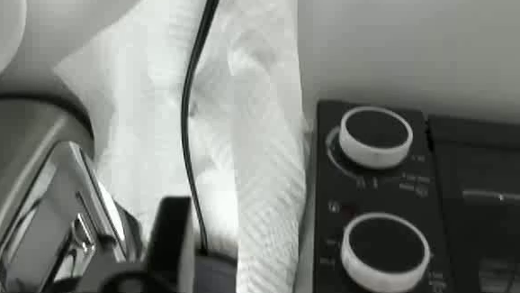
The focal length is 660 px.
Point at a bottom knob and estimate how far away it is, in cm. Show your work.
Pixel: (375, 138)
Endpoints: (339, 129), (410, 147)
Apparent span = sqrt((410 - 339)^2 + (147 - 129)^2) = 73 px
True span: about 4.2 cm
Distance = focal length * true span / apparent span = 660 * 4.2 / 73 = 38.0 cm
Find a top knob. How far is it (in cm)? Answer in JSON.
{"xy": [385, 254], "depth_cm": 31.6}
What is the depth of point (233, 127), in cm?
42.6
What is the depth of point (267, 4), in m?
0.39
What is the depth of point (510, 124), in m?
0.43
